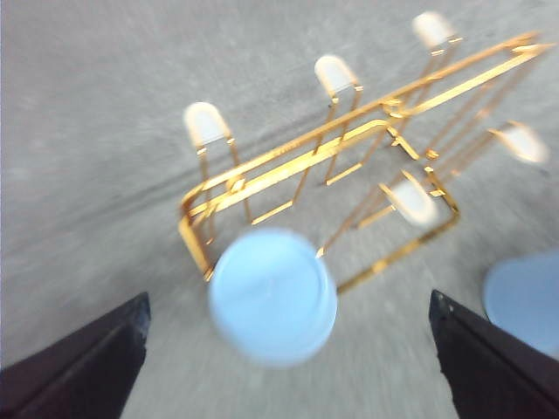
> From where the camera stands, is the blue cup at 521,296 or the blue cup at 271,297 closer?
It's the blue cup at 271,297.
